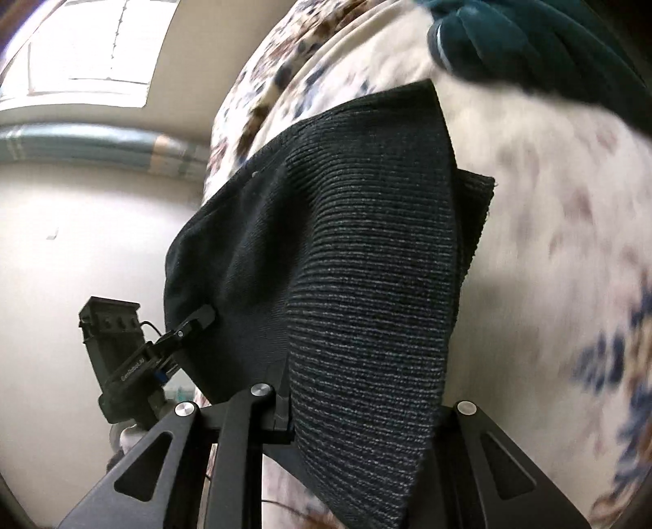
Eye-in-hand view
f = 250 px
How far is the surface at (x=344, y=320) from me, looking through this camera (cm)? 7.2 centimetres.
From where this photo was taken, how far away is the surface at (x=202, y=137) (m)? 1.364 metres.
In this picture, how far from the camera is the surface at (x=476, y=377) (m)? 0.138 metres.
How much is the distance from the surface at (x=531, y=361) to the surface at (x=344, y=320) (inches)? 5.4 inches.
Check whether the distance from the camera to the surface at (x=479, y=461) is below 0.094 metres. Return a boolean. True
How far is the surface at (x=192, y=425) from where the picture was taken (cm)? 6.0 centimetres.
